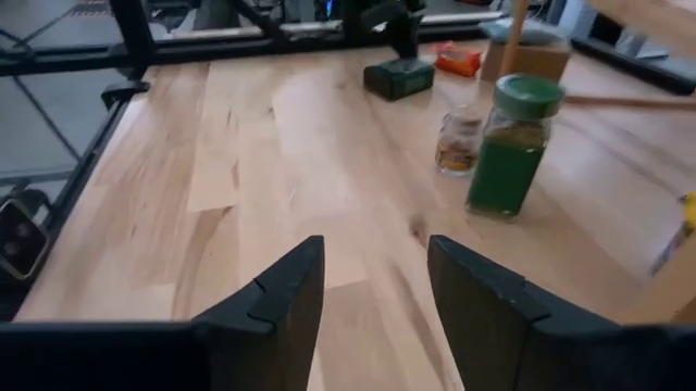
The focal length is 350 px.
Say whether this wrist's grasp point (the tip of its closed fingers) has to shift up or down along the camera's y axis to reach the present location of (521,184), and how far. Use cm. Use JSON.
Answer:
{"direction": "up", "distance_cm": 2.7}

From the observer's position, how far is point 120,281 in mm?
247

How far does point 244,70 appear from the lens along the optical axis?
55.3 centimetres

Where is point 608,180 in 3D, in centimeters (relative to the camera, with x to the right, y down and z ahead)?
(25.2, -1.4, 33.5)

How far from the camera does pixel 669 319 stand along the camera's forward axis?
150mm

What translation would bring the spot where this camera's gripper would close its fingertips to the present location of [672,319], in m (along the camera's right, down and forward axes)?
(0.129, 0.035, 0.040)

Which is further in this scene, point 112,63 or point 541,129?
point 112,63

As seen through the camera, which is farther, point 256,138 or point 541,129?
point 256,138

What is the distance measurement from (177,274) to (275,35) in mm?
473

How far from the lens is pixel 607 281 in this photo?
246 mm

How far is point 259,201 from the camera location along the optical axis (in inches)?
12.27

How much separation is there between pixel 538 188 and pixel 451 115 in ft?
0.349

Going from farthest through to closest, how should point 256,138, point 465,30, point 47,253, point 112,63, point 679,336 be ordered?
1. point 465,30
2. point 112,63
3. point 256,138
4. point 47,253
5. point 679,336

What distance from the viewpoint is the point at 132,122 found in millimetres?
426

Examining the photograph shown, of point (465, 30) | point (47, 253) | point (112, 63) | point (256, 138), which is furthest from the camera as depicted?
point (465, 30)

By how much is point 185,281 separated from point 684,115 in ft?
1.927

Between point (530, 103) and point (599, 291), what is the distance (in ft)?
0.450

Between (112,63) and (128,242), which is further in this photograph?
(112,63)

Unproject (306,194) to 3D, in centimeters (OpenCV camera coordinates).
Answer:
(-3.5, 0.0, 31.9)

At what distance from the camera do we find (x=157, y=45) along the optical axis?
1.926 feet

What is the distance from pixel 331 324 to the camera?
22.2cm

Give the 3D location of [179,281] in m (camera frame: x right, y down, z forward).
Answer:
(-0.116, 0.061, 0.247)

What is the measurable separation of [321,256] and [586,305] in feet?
0.737

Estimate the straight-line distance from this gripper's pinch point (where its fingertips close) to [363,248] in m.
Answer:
0.162

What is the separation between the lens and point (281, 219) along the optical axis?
294mm

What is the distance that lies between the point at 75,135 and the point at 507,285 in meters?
0.522

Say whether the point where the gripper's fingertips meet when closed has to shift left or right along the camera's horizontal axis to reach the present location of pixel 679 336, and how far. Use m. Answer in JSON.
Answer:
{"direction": "right", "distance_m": 0.023}
